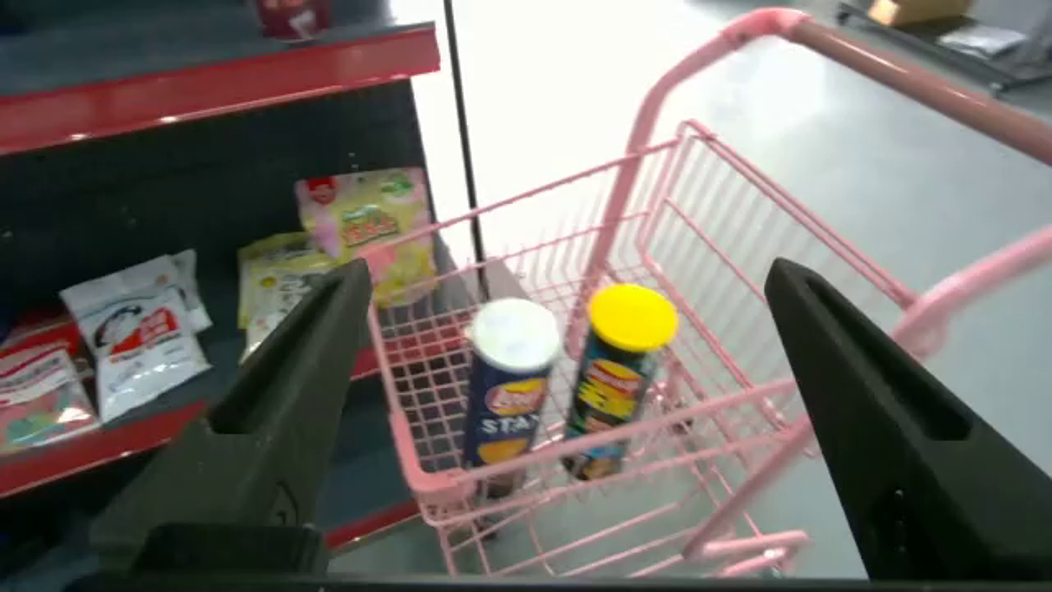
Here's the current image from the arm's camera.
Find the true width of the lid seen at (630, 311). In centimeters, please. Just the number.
6.2
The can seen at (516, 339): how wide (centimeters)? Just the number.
5.5
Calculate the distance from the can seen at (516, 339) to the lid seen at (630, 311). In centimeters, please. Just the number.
8.7
